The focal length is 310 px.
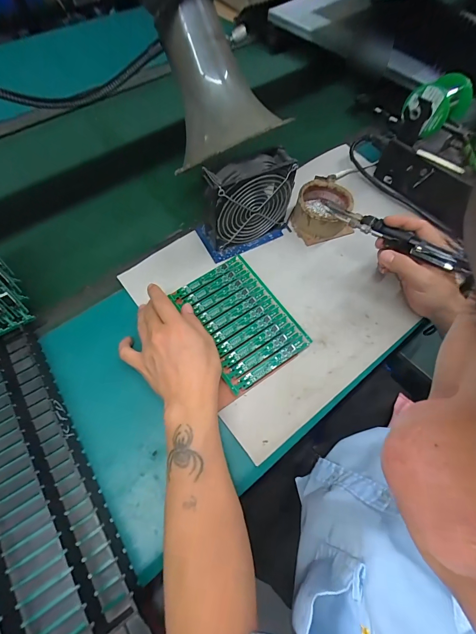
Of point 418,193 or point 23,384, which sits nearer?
point 23,384

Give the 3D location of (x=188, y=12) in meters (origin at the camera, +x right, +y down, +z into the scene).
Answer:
(-0.053, -0.329, 0.335)

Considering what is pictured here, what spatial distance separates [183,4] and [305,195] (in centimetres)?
28.2

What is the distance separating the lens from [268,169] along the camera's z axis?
0.385m

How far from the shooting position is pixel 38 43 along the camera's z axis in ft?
3.347

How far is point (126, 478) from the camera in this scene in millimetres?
339

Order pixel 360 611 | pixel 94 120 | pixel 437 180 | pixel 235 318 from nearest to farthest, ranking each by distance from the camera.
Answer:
pixel 360 611 < pixel 235 318 < pixel 437 180 < pixel 94 120

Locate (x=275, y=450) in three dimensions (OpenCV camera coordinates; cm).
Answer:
(4.3, 15.3, 35.6)

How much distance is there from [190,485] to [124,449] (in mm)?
105

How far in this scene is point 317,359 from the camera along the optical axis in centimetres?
40.5

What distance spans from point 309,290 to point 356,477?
9.87 inches

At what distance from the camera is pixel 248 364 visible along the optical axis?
0.389m

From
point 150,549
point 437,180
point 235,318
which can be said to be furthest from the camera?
point 437,180

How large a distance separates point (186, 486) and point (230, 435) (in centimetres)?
8.4

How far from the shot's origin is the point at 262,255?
47.6cm

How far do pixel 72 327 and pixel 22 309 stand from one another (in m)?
0.060

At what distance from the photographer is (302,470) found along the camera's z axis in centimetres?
53.8

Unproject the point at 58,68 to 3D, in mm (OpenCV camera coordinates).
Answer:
(-627, -869, 1083)

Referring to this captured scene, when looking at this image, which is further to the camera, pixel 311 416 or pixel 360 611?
pixel 311 416

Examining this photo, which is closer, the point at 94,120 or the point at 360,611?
the point at 360,611

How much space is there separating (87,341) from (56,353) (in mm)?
38

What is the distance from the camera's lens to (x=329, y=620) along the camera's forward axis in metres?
0.258

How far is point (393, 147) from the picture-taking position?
1.706 feet
